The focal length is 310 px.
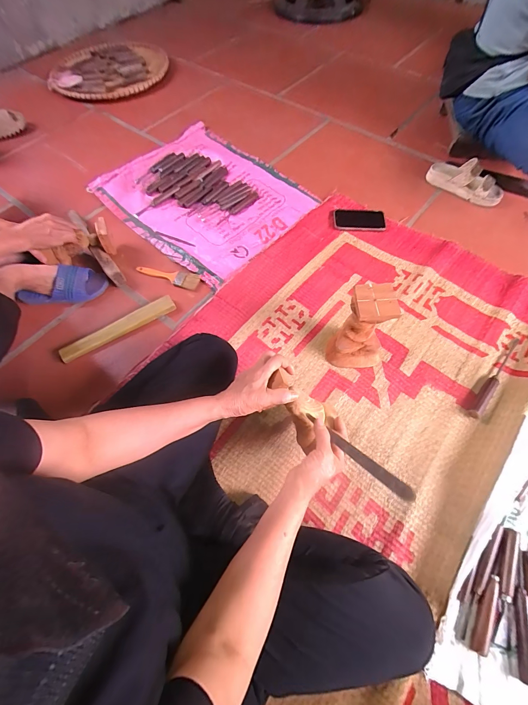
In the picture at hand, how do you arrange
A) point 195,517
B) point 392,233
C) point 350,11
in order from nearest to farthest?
point 195,517 → point 392,233 → point 350,11

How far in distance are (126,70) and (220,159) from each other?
565 mm

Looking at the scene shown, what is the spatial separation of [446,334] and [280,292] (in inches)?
16.22

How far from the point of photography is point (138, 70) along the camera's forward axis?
3.586ft

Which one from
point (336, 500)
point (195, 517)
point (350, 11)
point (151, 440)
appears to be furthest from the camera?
point (350, 11)

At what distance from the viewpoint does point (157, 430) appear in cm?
43.0

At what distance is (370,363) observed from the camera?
0.70m

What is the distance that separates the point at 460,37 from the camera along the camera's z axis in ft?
2.88

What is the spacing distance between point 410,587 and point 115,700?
398mm

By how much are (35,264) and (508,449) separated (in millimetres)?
1087

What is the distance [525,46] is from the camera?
2.520ft

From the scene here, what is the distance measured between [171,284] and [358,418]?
56.4 centimetres

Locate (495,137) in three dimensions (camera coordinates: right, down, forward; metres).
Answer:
(0.666, -0.621, 0.880)

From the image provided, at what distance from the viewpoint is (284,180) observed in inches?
37.73

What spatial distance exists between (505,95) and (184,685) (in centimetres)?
132.4

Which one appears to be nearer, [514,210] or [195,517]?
[195,517]

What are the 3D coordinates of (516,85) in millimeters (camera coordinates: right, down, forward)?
(665, -702, 803)

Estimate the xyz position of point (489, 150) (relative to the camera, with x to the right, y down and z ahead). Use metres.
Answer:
(0.669, -0.601, 0.907)

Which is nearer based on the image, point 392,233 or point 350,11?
point 392,233

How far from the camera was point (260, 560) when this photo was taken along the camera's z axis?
0.38 m

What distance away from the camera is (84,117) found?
1.04 m

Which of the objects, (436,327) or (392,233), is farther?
(392,233)

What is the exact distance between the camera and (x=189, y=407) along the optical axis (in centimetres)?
45.1
